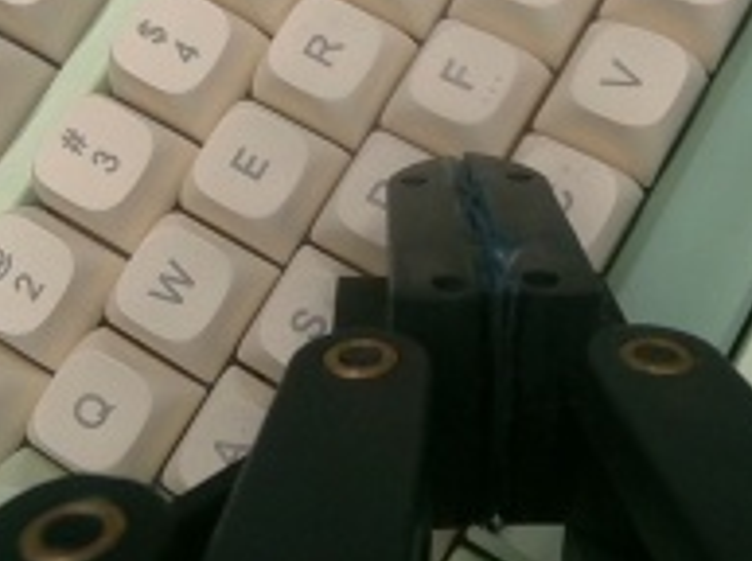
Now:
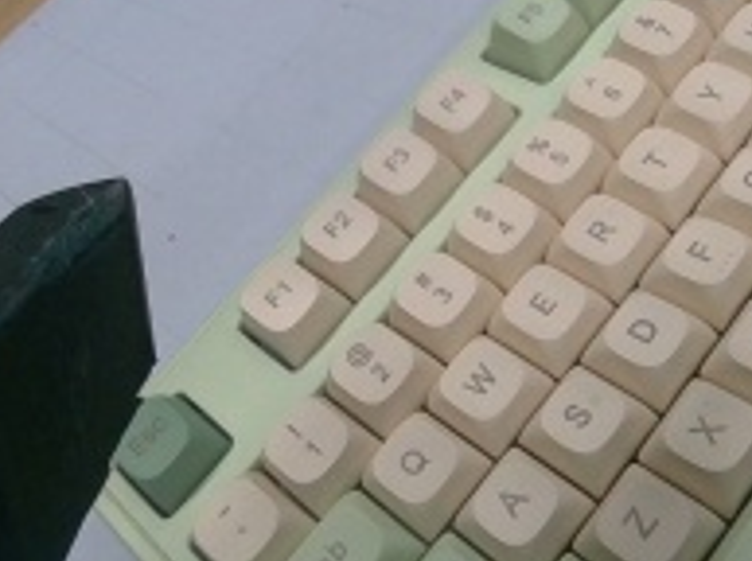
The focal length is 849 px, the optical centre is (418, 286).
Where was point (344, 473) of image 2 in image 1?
[0, 429]
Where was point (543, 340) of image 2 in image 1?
[254, 219]
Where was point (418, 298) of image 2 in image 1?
[70, 168]
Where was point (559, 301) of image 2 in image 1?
[271, 160]
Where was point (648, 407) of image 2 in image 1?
hidden
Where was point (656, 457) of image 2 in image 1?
hidden
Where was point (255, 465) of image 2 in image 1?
out of view
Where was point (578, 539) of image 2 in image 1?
hidden
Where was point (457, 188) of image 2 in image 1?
out of view
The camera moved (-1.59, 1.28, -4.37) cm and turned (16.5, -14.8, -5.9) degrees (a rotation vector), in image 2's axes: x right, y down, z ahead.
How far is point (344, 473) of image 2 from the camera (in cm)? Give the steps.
Same point in image 1: (0, 429)
Lens distortion: small
Without the rotation = (0, 429) rotated by (-16.5, 14.8, 5.9) degrees = (200, 641)
Shift in y = 641 - 473 = 168 px
Pixels from centre = 641 - 286 = 355 px
Depth = (focal length * move down - pixels from centre * move ahead) / shift = (849 * 1.28 - 355 * (-4.37)) / 168 = (1086.72 - (-1551.35)) / 168 = 2638.07 / 168 = 15.7 cm
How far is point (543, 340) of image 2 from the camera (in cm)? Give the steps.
Same point in image 1: (254, 219)
Lens distortion: small
Without the rotation = (254, 219) rotated by (-16.5, 14.8, 5.9) degrees = (471, 461)
Shift in y = 461 - 340 = 121 px
Pixels from centre = 461 - 286 = 175 px
Depth = (focal length * move down - pixels from centre * move ahead) / shift = (849 * 1.28 - 175 * (-4.37)) / 121 = (1086.72 - (-764.75)) / 121 = 1851.47 / 121 = 15.3 cm
